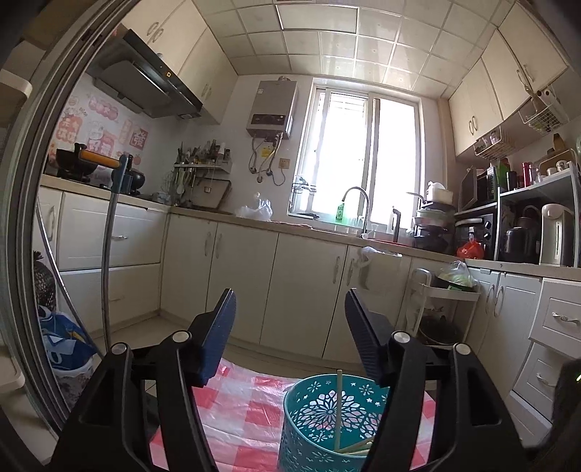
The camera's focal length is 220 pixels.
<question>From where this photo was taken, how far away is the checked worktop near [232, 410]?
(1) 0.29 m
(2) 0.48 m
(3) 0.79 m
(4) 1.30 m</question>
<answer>(1) 0.29 m</answer>
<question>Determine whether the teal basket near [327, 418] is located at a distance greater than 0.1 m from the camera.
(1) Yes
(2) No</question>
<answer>(1) Yes</answer>
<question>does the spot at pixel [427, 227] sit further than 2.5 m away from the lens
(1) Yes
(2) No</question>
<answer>(2) No</answer>
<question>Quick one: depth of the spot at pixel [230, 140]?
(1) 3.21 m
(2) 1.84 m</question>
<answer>(2) 1.84 m</answer>
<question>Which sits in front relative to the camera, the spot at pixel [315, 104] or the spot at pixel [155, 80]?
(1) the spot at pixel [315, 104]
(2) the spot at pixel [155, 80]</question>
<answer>(2) the spot at pixel [155, 80]</answer>
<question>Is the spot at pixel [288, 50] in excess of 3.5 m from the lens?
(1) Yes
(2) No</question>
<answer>(2) No</answer>
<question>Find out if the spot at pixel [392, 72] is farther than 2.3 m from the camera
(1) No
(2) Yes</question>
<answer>(1) No</answer>
